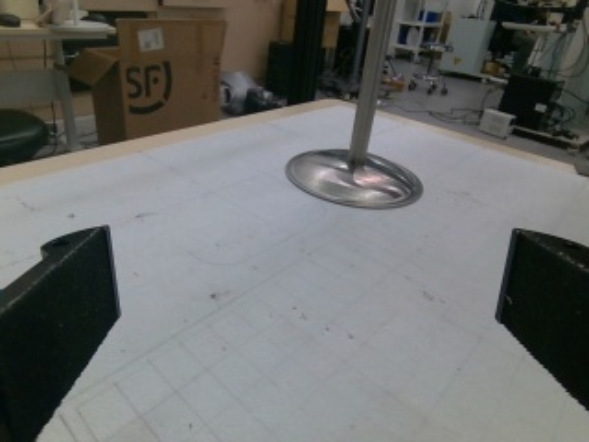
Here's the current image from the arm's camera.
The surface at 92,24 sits 1404 mm from the camera.
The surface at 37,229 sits 301 mm from the camera.
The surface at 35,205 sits 333 mm from the camera.
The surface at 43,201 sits 341 mm from the camera.
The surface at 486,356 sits 243 mm from the camera.
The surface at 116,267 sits 271 mm from the camera.
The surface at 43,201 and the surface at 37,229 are 52 mm apart.
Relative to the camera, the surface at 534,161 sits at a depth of 625 mm.
